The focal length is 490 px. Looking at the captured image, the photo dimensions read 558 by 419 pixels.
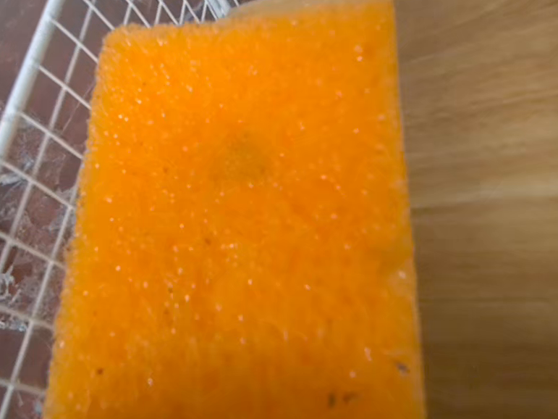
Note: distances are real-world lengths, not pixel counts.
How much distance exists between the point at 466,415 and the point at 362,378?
0.045 meters

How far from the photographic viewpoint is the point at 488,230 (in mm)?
127

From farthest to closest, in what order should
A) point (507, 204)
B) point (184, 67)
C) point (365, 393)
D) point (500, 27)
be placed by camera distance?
point (500, 27), point (507, 204), point (184, 67), point (365, 393)

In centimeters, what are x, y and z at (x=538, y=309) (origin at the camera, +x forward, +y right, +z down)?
(11.7, 5.5, 2.0)

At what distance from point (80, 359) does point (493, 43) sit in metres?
0.133

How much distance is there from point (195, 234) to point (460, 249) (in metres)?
0.070

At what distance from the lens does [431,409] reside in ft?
0.381

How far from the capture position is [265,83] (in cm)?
10.0

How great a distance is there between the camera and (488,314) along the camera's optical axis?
0.119 m

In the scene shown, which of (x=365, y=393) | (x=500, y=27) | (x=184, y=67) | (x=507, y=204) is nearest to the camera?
(x=365, y=393)

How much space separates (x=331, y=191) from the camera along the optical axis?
0.090 metres

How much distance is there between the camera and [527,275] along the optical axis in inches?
4.72

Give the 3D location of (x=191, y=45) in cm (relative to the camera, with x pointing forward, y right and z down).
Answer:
(10.5, -2.0, -3.4)

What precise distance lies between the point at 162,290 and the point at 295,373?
26 millimetres

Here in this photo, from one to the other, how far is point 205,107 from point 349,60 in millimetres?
30

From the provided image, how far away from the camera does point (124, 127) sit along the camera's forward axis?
0.099 meters

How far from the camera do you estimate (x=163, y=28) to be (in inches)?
4.30

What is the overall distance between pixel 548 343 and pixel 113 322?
3.54 inches

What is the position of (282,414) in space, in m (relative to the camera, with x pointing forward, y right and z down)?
(0.079, 0.000, 0.030)

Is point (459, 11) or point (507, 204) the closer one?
point (507, 204)

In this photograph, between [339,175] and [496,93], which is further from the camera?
[496,93]

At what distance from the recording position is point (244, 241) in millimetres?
88

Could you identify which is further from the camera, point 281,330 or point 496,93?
point 496,93
